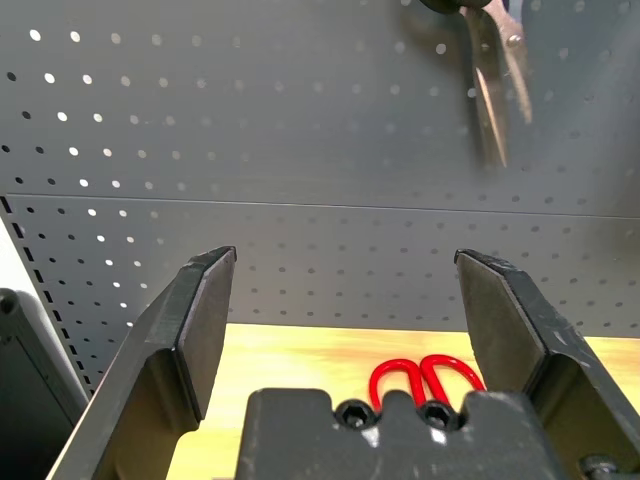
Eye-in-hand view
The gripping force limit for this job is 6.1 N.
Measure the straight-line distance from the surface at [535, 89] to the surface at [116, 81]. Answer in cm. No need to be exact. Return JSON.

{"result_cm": 25}

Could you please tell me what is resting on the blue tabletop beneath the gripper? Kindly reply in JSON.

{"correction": "The tabletop is not blue; it is a light yellowish wood colour.", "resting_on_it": "an object with two red loops, partly hidden by the gripper"}

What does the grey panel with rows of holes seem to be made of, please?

Painted metal, it seems

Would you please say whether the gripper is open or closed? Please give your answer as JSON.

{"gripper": "open"}

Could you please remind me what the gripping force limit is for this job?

6.1 N

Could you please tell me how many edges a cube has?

12 edges

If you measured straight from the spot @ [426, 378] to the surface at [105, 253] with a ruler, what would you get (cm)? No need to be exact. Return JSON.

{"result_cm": 27}

